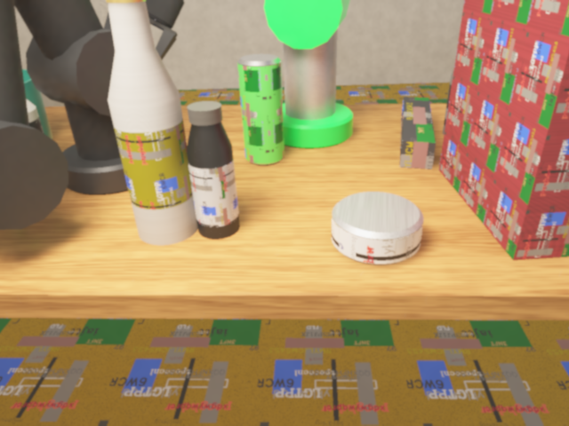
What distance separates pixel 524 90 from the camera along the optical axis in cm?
37.5

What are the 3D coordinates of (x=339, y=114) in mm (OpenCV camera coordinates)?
(81, -145, 672)

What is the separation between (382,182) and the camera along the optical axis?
0.554m

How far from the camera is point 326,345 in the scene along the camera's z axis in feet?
3.845

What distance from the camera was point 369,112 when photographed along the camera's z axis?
2.592 ft

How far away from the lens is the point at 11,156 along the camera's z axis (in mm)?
383

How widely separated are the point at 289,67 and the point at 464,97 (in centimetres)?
24.7

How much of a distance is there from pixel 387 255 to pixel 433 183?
0.188 m

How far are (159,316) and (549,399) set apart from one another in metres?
0.984

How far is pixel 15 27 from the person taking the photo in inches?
16.00

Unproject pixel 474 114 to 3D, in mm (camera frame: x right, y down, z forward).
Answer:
(198, -102, 469)

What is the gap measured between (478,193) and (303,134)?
10.23 inches

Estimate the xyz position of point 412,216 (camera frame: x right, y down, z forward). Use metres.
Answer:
(0.117, 0.004, 0.413)

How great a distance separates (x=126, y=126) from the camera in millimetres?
392

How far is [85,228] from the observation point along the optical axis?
48.2cm

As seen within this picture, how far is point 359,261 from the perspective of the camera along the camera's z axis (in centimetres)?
40.9

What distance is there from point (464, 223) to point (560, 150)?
13.1cm
